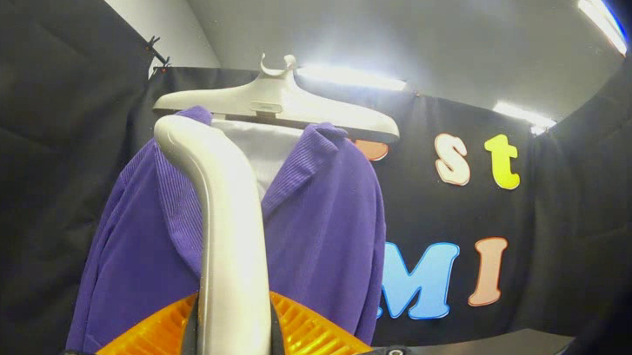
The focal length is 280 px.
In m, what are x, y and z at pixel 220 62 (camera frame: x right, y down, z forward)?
(-0.988, -1.488, 2.801)

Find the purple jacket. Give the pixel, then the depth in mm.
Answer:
[328,229], 320 mm

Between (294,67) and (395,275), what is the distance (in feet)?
2.461

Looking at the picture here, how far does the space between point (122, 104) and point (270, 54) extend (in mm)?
2152

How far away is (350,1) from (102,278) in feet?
8.199

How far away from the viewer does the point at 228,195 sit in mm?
129

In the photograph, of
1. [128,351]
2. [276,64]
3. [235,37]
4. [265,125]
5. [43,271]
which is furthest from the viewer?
[235,37]

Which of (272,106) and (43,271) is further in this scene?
(43,271)

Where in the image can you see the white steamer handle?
(228, 255)

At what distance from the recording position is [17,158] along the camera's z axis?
0.443 metres

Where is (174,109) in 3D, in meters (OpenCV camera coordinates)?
(-0.221, -0.127, 0.402)

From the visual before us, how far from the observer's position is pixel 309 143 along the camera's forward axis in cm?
34.5

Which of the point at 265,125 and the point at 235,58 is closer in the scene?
the point at 265,125

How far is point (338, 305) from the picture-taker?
292 mm

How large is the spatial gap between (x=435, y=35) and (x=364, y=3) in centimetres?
71.9

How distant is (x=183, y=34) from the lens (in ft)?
6.114

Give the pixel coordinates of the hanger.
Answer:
(276, 101)

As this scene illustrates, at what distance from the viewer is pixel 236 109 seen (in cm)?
40.0

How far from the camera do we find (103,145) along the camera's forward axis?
775 mm

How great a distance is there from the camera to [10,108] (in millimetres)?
397
